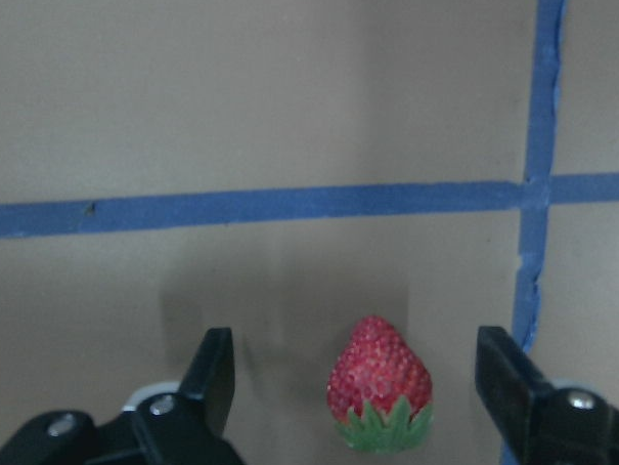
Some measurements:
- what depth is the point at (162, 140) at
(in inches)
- ~5.3 inches.
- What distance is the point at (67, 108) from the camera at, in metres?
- ~0.130 metres.
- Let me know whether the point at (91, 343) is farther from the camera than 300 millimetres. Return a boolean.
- False
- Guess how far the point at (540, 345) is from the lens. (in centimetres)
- ~16.9 centimetres.
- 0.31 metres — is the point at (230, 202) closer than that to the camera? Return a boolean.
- True
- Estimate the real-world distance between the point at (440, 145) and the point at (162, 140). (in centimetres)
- ~8.2 centimetres.
